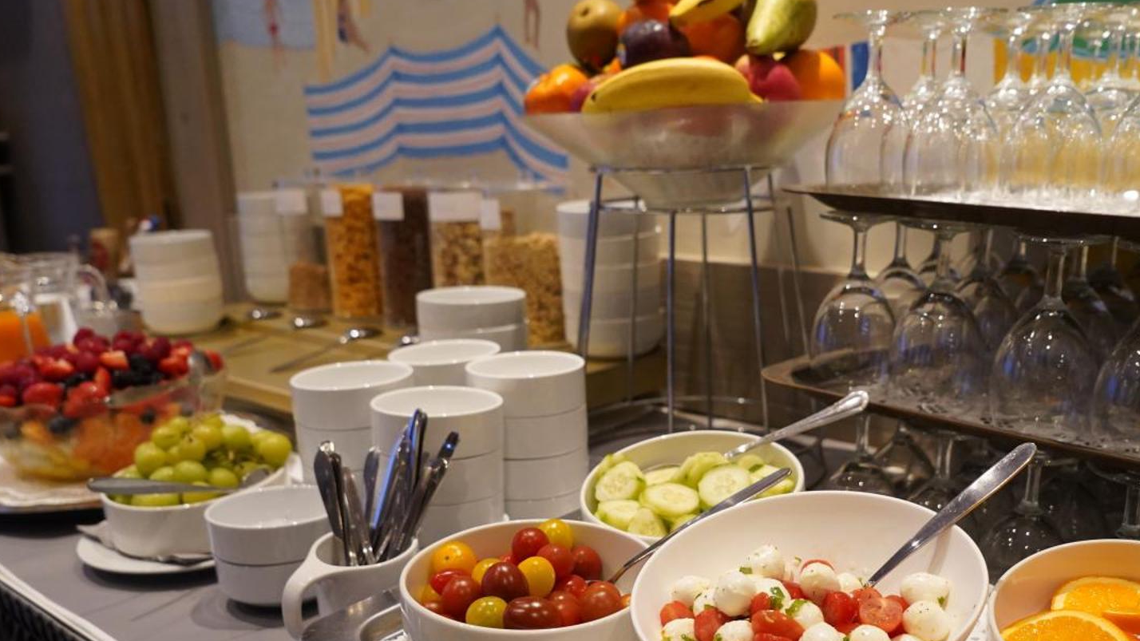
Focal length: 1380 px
distance from the white bowl of cherry tomato at pixel (522,611) to the bowl of cucumber slice at pixel (678,479) (feet): 1.1
far object the bowl of cucumber slice at pixel (678,479) vs the bowl of caprese salad at pixel (808,613): bowl of cucumber slice
depth of pixel (261,607) (feet): 4.3
pixel (1134,145) depth (feet): 3.7
pixel (1012,391) z-depth (feet): 3.9
the white bowl of cherry tomato at pixel (522,611) depth value (feet): 3.1
the banana at pixel (669,86) range from camera (feet): 4.5
